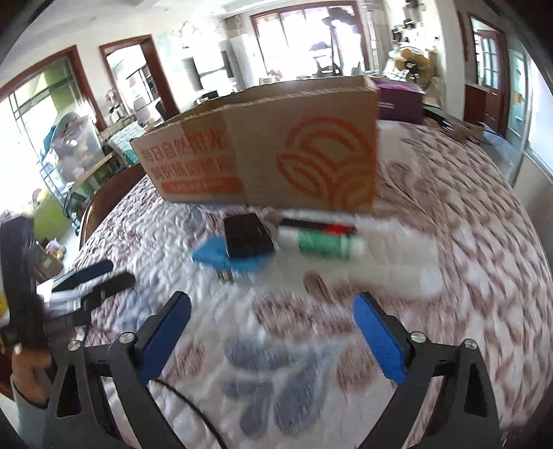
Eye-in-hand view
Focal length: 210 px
Input: The point at [360, 70] and the point at [278, 360]: which of them is farther from the lens?
Output: The point at [360, 70].
Input: what's the gap in depth from the point at [188, 179] to the point at [221, 93]
No need to be exact.
Output: 287 centimeters.
Input: From where this photo was taken, how far away is the point at [339, 170]? No need to be exact.
Output: 18 centimeters.
Input: What is the true 3D distance from the point at [188, 179] to the point at [221, 93]? No need to be exact.
Output: 387 centimeters.
